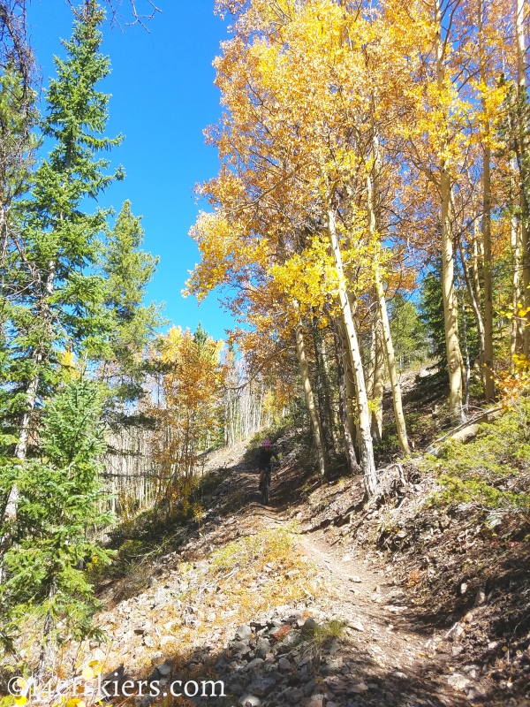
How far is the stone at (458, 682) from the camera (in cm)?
287.1
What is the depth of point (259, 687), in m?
3.229
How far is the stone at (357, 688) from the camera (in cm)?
278.7
